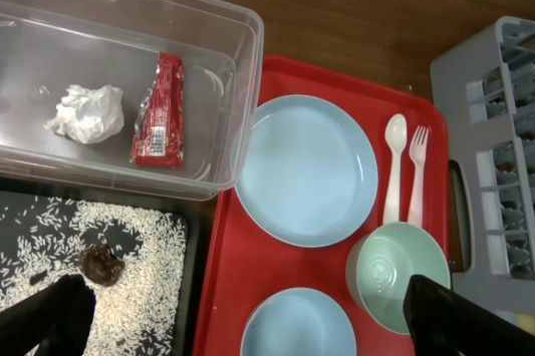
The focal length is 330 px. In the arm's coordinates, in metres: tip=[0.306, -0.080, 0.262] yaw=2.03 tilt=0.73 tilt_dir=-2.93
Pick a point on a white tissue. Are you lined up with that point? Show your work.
White tissue: at (89, 119)
Spot straight below the gripper: (194, 266)
Offset right in the image ≈ -0.109 m
Offset up in the image ≈ 0.135 m
Image right, in the arm's axes = (cos(yaw), sin(yaw)) = (cos(2.03), sin(2.03)) = (-0.443, 0.896)
Image up, in the arm's axes = (-sin(yaw), cos(yaw)) = (-0.896, -0.443)
Move = offset right × image right + offset up × image up = -0.109 × (-0.443, 0.896) + 0.135 × (-0.896, -0.443) = (-0.073, -0.157) m
Goal = tip + move = (0.306, -0.080) + (-0.073, -0.157) = (0.233, -0.237) m
Distance to move = √((-0.073)² + (-0.157)²) = 0.173 m
Lined up (within 0.02 m)? 0.173 ≥ 0.02, so no
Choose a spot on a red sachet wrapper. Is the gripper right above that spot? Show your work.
Red sachet wrapper: at (159, 138)
Spot straight below the gripper: (194, 266)
Offset right in the image ≈ -0.046 m
Offset up in the image ≈ 0.135 m
Image right, in the arm's axes = (cos(yaw), sin(yaw)) = (cos(2.03), sin(2.03)) = (-0.443, 0.896)
Image up, in the arm's axes = (-sin(yaw), cos(yaw)) = (-0.896, -0.443)
Move = offset right × image right + offset up × image up = -0.046 × (-0.443, 0.896) + 0.135 × (-0.896, -0.443) = (-0.101, -0.101) m
Goal = tip + move = (0.306, -0.080) + (-0.101, -0.101) = (0.205, -0.181) m
Distance to move = √((-0.101)² + (-0.101)²) = 0.143 m
Lined up (within 0.02 m)? 0.143 ≥ 0.02, so no
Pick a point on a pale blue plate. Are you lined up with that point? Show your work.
Pale blue plate: at (307, 185)
Spot straight below the gripper: (194, 266)
Offset right in the image ≈ 0.131 m
Offset up in the image ≈ 0.097 m
Image right, in the arm's axes = (cos(yaw), sin(yaw)) = (cos(2.03), sin(2.03)) = (-0.443, 0.896)
Image up, in the arm's axes = (-sin(yaw), cos(yaw)) = (-0.896, -0.443)
Move = offset right × image right + offset up × image up = 0.131 × (-0.443, 0.896) + 0.097 × (-0.896, -0.443) = (-0.145, 0.074) m
Goal = tip + move = (0.306, -0.080) + (-0.145, 0.074) = (0.161, -0.006) m
Distance to move = √((-0.145)² + 0.074²) = 0.163 m
Lined up (within 0.02 m)? 0.163 ≥ 0.02, so no
